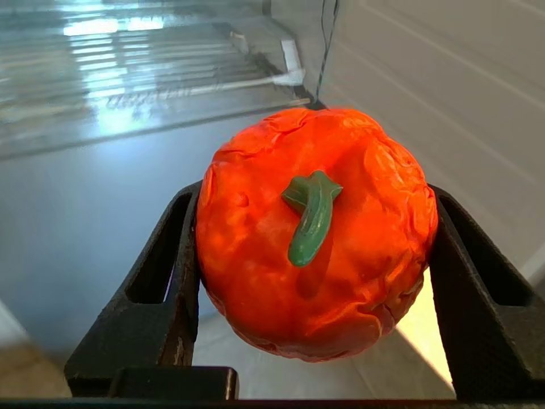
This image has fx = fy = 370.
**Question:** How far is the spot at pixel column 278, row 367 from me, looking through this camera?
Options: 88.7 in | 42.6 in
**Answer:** 42.6 in

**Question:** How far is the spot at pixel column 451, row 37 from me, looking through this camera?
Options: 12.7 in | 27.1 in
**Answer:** 12.7 in

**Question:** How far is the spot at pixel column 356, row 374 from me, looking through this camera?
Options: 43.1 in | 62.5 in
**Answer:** 43.1 in

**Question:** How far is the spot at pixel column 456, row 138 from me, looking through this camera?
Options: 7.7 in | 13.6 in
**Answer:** 13.6 in

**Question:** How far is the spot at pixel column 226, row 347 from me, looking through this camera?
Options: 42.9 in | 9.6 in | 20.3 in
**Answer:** 42.9 in

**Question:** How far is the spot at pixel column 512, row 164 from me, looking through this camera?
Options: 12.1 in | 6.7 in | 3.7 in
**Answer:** 12.1 in

